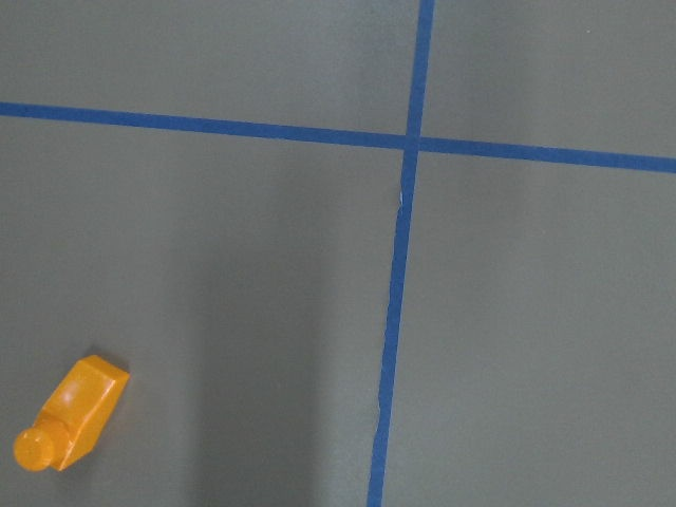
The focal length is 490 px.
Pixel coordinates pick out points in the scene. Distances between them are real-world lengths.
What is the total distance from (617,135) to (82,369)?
1.316 feet

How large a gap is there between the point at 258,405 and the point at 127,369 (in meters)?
0.099

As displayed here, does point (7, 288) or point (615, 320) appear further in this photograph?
point (7, 288)

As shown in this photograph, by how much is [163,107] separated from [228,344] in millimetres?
178

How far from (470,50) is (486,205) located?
109 millimetres

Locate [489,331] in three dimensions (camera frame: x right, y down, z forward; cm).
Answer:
(10.5, 5.5, 34.2)

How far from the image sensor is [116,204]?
35.6 centimetres

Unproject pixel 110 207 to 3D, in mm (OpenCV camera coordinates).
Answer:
(-167, -32, 356)

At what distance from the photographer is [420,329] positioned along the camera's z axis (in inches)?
13.56

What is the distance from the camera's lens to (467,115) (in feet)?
1.122

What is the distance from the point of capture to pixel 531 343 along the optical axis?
1.116 ft

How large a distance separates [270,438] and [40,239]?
0.223 meters

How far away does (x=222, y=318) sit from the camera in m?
0.352

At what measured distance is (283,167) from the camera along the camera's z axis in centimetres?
34.9

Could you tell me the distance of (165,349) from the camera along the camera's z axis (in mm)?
354

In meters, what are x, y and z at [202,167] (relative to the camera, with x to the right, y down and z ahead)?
(-0.099, -0.061, 0.352)

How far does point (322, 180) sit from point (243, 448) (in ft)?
0.658

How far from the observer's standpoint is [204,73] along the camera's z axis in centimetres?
35.2

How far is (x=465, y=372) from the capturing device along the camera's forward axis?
34.3 cm
